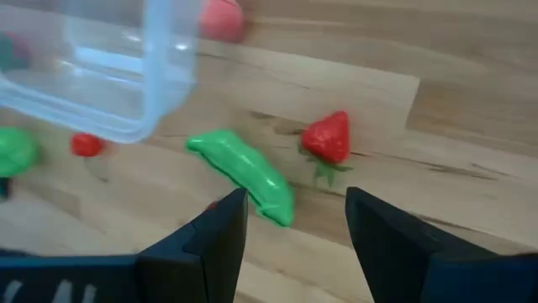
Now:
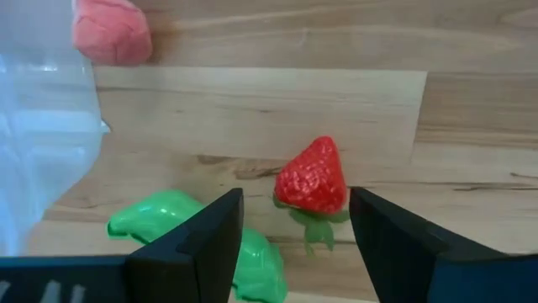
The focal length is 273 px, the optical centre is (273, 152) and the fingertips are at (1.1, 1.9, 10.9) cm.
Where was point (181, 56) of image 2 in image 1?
[258, 40]
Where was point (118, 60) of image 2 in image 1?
[218, 36]
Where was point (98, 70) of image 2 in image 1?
[201, 40]
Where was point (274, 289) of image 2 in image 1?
[284, 211]
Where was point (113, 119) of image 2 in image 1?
[201, 75]
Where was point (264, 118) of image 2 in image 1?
[304, 92]
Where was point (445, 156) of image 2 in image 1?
[426, 142]
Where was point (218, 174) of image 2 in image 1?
[263, 127]
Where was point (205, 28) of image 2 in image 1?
[279, 23]
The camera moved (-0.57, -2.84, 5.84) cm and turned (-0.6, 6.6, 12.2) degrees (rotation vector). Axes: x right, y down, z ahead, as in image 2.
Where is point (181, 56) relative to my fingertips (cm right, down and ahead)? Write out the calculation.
Same point in image 1: (258, 40)
Lens distortion: small
With the camera's turn undone = (258, 40) rotated by (0.6, -6.6, -12.2) degrees = (202, 44)
Disparity in x = 202 - 181 = 21 px
Pixels from centre = 202 - 273 = -71 px
Depth = (focal length × move right - pixels from centre × move ahead) / disparity = (273 × (-0.57) - (-71) × 5.84) / 21 = (-155.61 - (-414.64)) / 21 = 259.03 / 21 = 12.3 cm
Right of the camera = (x - centre x) × depth / focal length = (181 - 273) × 12.3 / 273 = -4.1 cm
Down from the camera = (y - centre y) × depth / focal length = (56 - 152) × 12.3 / 273 = -4.3 cm
From the fingertips = (right, down, depth) - fingertips = (-4.1, -4.3, 12.3) - (1.1, 1.9, 10.9) = (-5.2, -6.2, 1.4) cm
Is that point where the fingertips would close? no
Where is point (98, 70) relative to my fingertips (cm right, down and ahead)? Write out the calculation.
Same point in image 1: (201, 40)
Lens distortion: small
With the camera's turn undone = (201, 40) rotated by (0.6, -6.6, -12.2) degrees = (142, 54)
Disparity in x = 142 - 98 = 44 px
Pixels from centre = 142 - 273 = -131 px
Depth = (focal length × move right - pixels from centre × move ahead) / disparity = (273 × (-0.57) - (-131) × 5.84) / 44 = (-155.61 - (-765.04)) / 44 = 609.43 / 44 = 13.9 cm
Right of the camera = (x - centre x) × depth / focal length = (98 - 273) × 13.9 / 273 = -8.9 cm
Down from the camera = (y - centre y) × depth / focal length = (70 - 152) × 13.9 / 273 = -4.2 cm
From the fingertips = (right, down, depth) - fingertips = (-8.9, -4.2, 13.9) - (1.1, 1.9, 10.9) = (-10.0, -6.1, 3.0) cm
Is that point where the fingertips would close? no
